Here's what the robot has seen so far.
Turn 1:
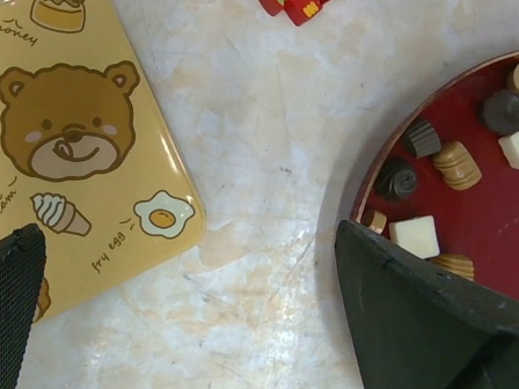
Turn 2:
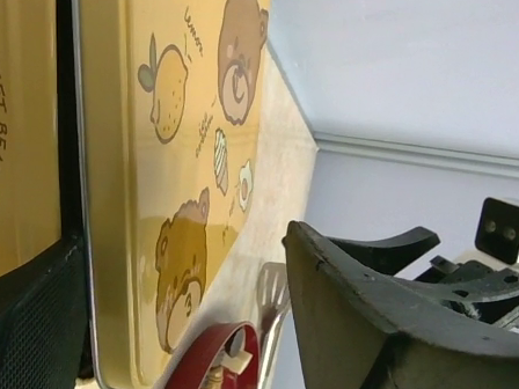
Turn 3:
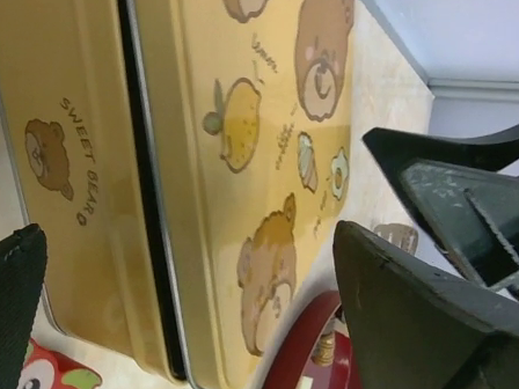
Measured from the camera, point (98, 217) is 15.4 cm away.
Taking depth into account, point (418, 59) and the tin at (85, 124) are 68.8 cm apart.
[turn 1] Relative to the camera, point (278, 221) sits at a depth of 34.0 cm.
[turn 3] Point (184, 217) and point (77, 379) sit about 9.2 cm from each other.
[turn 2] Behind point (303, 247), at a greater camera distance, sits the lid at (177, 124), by 2.7 cm.
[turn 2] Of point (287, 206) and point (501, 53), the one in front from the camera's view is point (501, 53).
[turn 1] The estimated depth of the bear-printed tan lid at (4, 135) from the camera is 27.3 cm.
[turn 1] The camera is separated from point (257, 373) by 34.6 cm.
